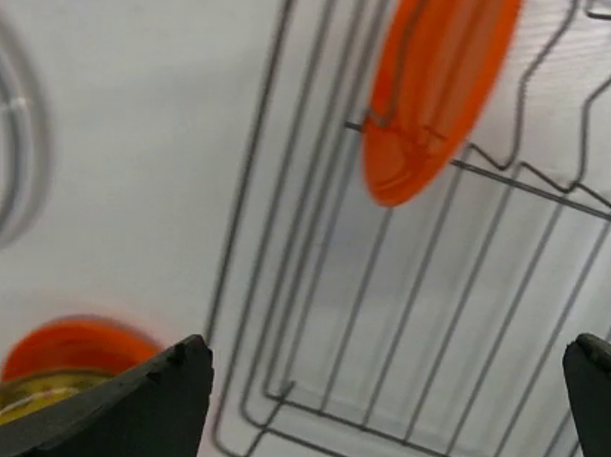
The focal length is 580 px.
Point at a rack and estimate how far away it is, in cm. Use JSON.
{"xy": [388, 340], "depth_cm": 39.0}
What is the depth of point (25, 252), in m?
0.398
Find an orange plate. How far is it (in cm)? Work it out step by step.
Location: (92, 343)
Edge pixels: (12, 351), (153, 342)
Span in the image = sqrt((153 - 12)^2 + (351 - 342)^2) = 141 px
Actual span ≈ 10.6 cm
Distance from the camera = focal length * actual span / span in the image = 580 * 10.6 / 141 = 43.6 cm
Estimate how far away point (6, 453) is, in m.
0.076
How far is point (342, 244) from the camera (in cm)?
37.2
